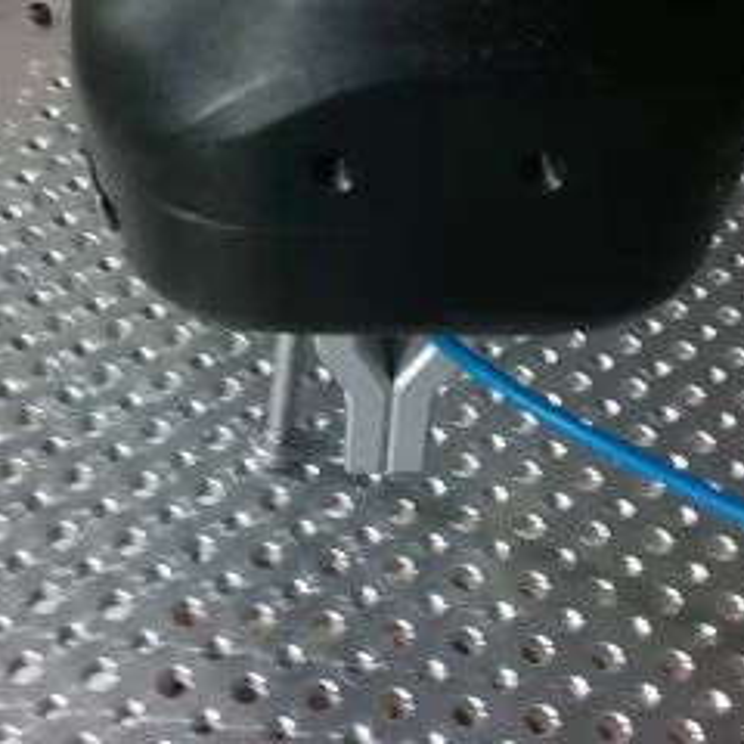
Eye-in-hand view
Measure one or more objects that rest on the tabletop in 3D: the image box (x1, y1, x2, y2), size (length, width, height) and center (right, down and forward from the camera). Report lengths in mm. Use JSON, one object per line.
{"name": "metal post", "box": [267, 335, 307, 459], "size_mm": [9, 6, 55], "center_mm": [-26, 9, 278]}

